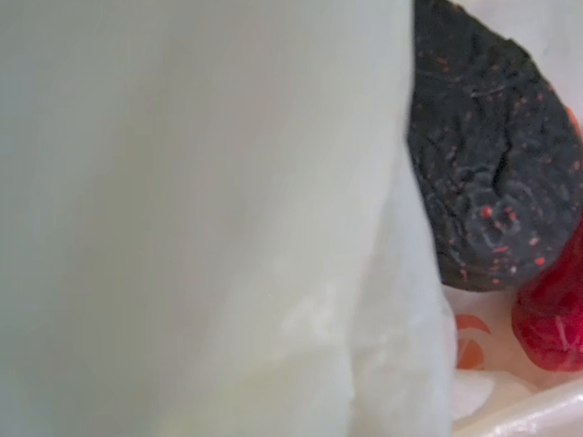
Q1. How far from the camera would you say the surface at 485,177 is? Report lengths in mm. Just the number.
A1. 72

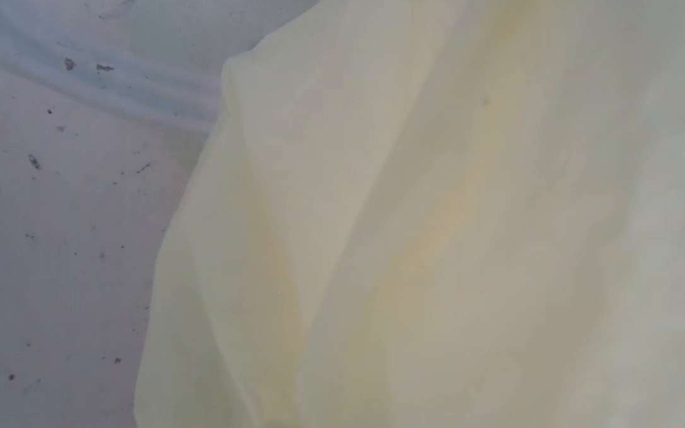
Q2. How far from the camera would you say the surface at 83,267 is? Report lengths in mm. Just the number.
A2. 132

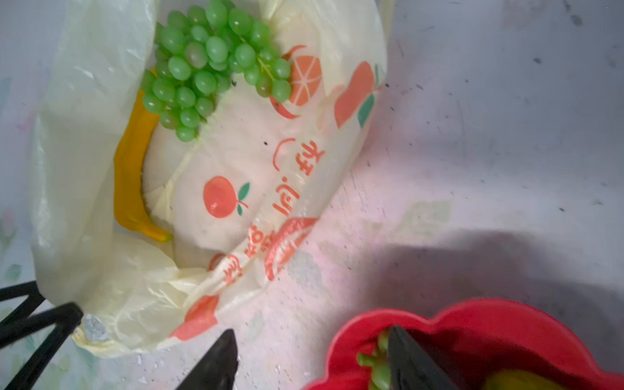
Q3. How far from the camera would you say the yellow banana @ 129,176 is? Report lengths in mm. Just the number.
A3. 274

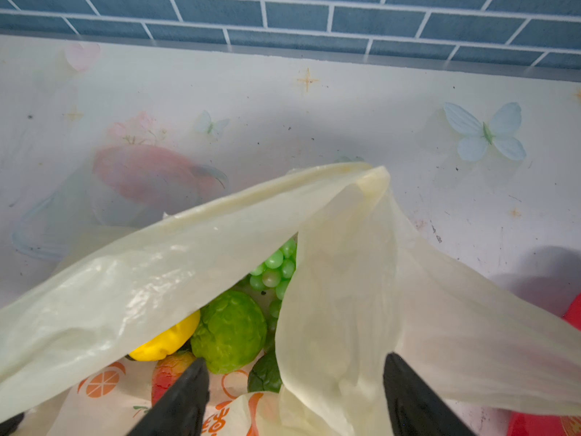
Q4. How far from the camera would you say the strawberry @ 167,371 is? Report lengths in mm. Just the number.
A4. 230

